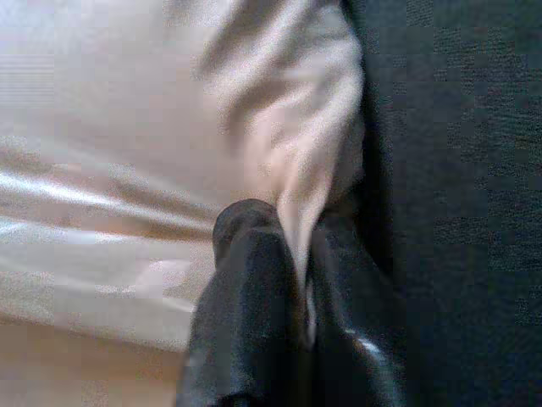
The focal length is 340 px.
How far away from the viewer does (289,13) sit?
10.7cm

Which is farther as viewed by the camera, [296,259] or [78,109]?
[78,109]

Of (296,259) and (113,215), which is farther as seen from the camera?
(113,215)

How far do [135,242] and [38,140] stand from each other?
4.8cm

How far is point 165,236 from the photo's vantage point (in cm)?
11.3

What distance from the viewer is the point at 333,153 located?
0.304ft

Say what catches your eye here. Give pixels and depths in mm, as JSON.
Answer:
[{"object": "fabric", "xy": [170, 144], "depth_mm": 109}]

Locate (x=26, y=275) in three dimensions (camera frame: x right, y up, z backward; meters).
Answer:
(-0.084, -0.026, -0.116)

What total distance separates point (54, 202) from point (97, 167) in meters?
0.021

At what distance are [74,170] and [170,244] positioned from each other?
42 mm

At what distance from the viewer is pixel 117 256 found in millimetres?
114

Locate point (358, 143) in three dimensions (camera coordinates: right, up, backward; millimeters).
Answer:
(26, 16, -100)

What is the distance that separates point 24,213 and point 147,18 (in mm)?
79

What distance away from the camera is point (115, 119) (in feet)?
0.358

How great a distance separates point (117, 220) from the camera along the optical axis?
11.4 cm

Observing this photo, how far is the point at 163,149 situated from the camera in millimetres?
109

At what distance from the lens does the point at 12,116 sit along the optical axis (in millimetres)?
114
